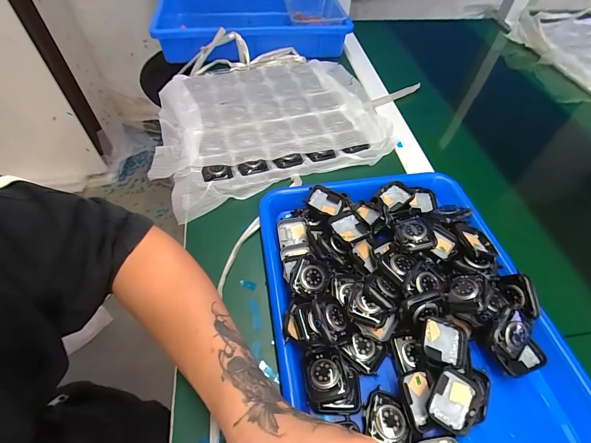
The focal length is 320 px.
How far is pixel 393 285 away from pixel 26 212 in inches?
12.56

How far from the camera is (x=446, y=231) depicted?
34.7cm

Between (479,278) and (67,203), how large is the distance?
0.376m

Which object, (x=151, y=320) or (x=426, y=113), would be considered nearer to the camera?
(x=151, y=320)

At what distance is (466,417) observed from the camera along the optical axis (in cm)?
25.7

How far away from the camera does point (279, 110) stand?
0.510 metres

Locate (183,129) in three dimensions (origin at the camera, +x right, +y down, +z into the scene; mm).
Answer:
(-164, -134, 464)

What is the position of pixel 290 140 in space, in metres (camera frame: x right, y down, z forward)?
(-0.007, -0.119, 0.467)

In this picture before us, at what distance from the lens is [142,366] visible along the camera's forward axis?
0.982 meters

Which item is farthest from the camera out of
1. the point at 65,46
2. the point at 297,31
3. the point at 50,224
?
the point at 65,46

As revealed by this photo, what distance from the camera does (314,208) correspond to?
1.211ft

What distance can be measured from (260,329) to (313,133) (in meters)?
0.297

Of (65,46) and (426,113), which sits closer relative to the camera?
(426,113)

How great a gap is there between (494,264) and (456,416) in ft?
0.490

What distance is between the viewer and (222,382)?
0.208 meters

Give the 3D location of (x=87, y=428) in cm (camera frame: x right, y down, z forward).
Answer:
(-23.0, 23.0, 35.3)

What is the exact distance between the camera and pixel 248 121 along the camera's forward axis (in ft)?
1.605

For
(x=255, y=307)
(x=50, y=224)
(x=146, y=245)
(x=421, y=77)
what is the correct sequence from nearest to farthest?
(x=50, y=224)
(x=146, y=245)
(x=255, y=307)
(x=421, y=77)

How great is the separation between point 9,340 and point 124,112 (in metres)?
1.476

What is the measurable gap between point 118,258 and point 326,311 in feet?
0.625

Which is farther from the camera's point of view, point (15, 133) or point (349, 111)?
point (15, 133)

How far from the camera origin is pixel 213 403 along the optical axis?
208 mm

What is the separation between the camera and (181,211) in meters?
0.394
